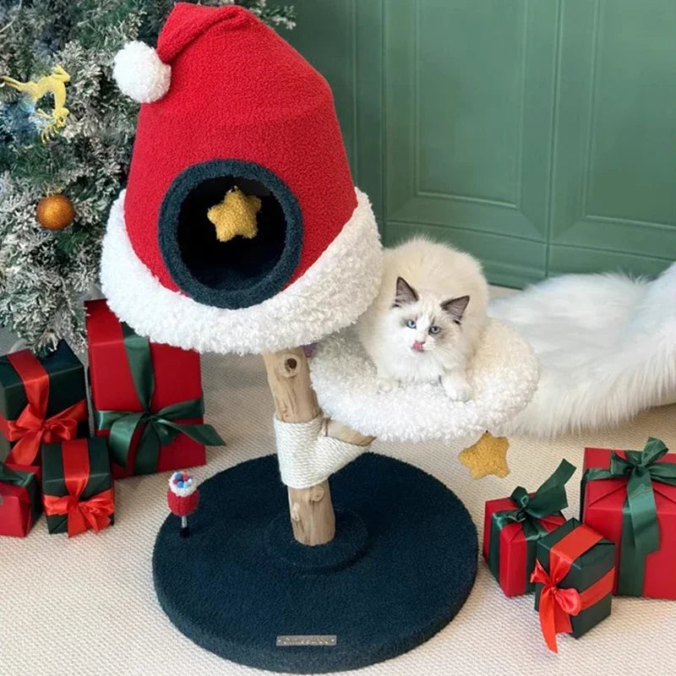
From the green ribbon bow @ (147, 418) to the sisal rope wrap @ (310, 452) it is 0.4 metres.
Relative to the camera, the green ribbon bow @ (147, 418) sits at a depth of 2.7 metres.
The red ribbon bow @ (566, 596) lies at roughly 2.3 metres from the camera.
The distance from the camera to the red gift box @ (127, 398) is 2.7 metres.
Seen from the camera, the sisal rope wrap @ (310, 452) lies at a depth of 2.4 metres.
